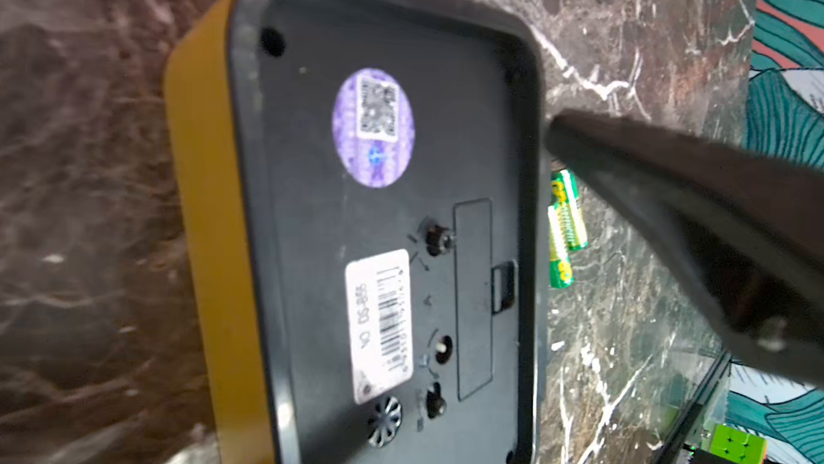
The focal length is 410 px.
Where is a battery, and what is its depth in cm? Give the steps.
Location: (560, 259)
Endpoints: (558, 203), (561, 287)
Size in pixels = sqrt((561 - 558)^2 + (287 - 203)^2) = 84 px
Real size: about 4.2 cm
Depth = focal length * real size / size in pixels = 410 * 4.2 / 84 = 20.5 cm
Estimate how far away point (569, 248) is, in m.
0.226
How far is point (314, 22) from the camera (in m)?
0.077
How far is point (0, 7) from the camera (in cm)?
7.6
